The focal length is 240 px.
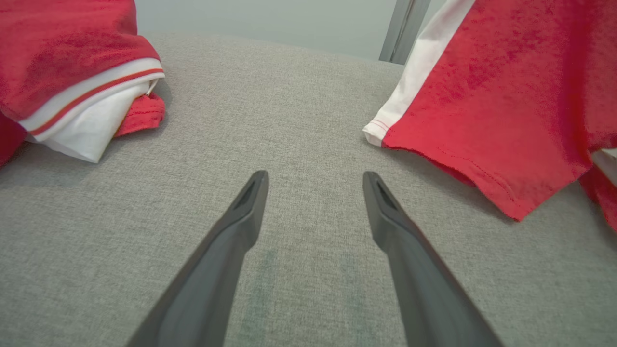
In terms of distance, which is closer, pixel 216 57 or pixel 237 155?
pixel 237 155

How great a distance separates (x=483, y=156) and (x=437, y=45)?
0.101 m

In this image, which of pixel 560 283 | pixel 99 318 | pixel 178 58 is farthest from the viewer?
pixel 178 58

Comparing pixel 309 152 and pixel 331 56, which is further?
pixel 331 56

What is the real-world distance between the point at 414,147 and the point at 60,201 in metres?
0.256

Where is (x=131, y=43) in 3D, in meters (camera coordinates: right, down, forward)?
(-0.136, -0.094, 0.175)

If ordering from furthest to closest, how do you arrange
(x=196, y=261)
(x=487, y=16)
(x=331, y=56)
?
1. (x=331, y=56)
2. (x=487, y=16)
3. (x=196, y=261)

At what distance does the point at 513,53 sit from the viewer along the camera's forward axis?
0.587 ft

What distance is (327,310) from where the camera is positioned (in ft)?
0.414

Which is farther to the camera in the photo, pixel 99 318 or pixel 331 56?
pixel 331 56

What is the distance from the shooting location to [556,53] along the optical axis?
0.168 metres

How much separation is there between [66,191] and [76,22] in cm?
11.2

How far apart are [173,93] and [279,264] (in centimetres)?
20.0

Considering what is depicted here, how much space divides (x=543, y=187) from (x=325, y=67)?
0.845ft

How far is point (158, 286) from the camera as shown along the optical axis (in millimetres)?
124

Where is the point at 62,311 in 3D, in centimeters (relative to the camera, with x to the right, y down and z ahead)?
(-12.7, 7.5, 11.3)

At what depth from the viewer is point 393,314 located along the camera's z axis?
0.128m

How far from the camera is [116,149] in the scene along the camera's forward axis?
0.583ft

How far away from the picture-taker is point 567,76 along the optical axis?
0.551 feet

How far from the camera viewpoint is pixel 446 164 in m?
0.183

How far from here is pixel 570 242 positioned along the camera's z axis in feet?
0.545

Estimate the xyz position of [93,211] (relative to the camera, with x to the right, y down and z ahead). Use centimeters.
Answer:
(-13.7, 2.9, 14.5)

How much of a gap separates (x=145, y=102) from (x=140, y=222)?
99 millimetres
